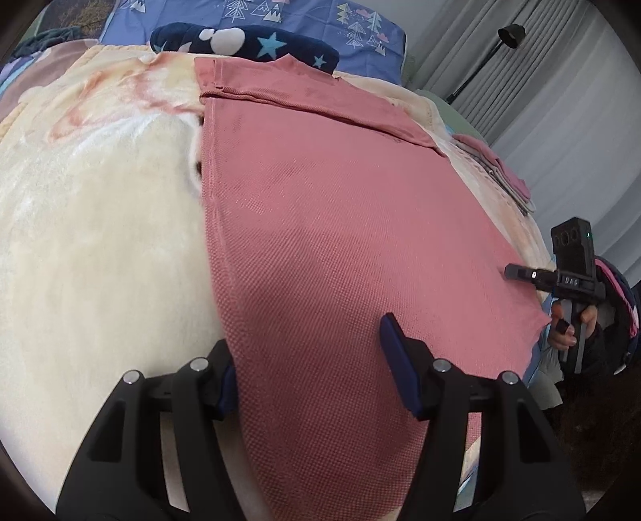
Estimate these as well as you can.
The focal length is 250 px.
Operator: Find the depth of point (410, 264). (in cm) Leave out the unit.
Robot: 16.8
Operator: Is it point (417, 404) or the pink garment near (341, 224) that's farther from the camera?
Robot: pink garment near (341, 224)
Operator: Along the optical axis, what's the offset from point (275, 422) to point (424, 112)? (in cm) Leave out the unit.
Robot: 68.2
